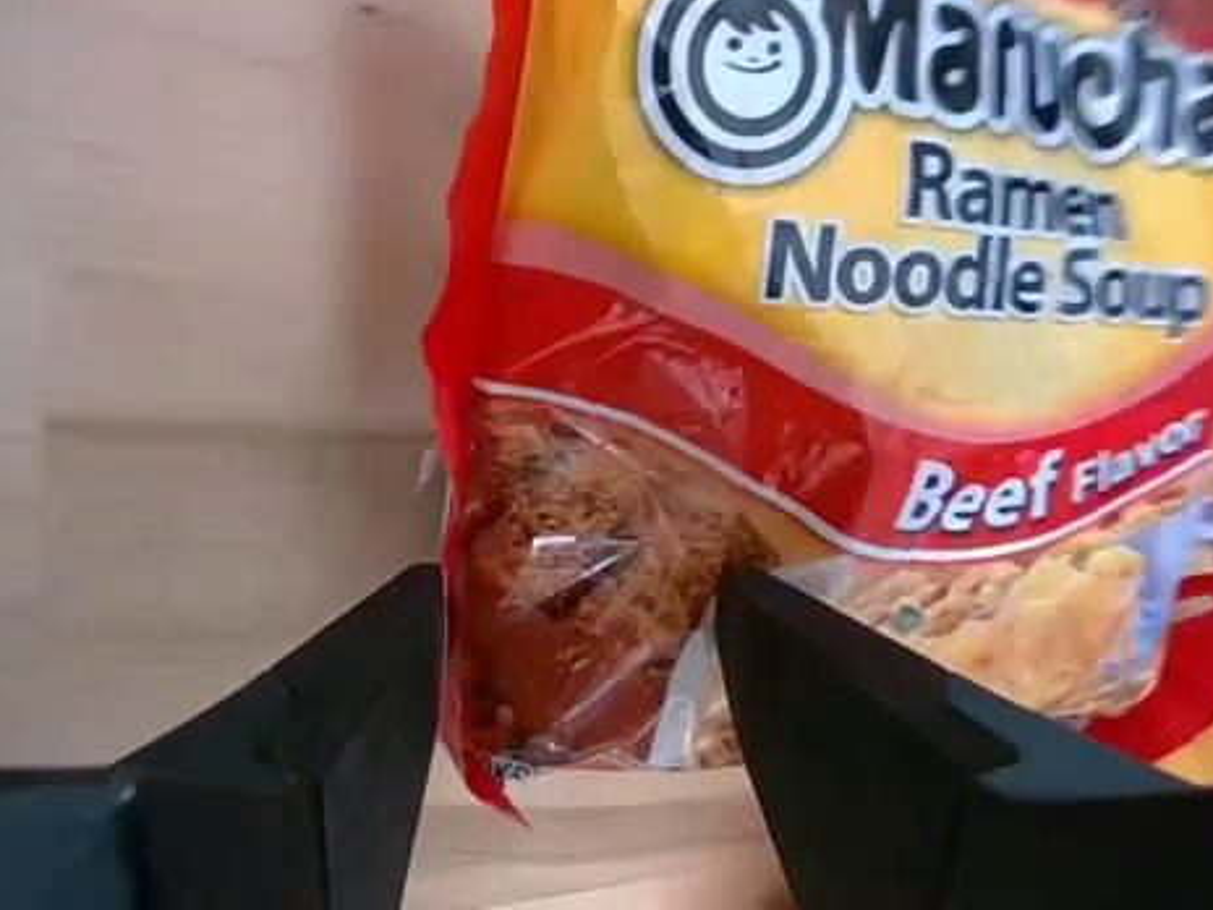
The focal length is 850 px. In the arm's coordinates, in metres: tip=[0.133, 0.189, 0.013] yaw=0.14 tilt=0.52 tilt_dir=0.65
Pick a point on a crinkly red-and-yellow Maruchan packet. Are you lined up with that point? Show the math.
Crinkly red-and-yellow Maruchan packet: pixel (866, 205)
Spot straight below the gripper: (577, 595)
Gap right in the image ≈ 0.017 m
Gap up in the image ≈ 0.046 m
Image right, in the arm's axes = (cos(yaw), sin(yaw)) = (cos(0.14), sin(0.14)) = (0.990, 0.140)
Image up, in the arm's axes = (-sin(yaw), cos(yaw)) = (-0.140, 0.990)
Move = gap right · image right + gap up · image up = 0.017 · (0.990, 0.140) + 0.046 · (-0.140, 0.990) = (0.010, 0.048) m
New position = tip + move = (0.133, 0.189) + (0.010, 0.048) = (0.143, 0.237) m
Distance to move = √(0.010² + 0.048²) = 0.049 m
Lined up (within 0.02 m)? 0.049 ≥ 0.02, so no
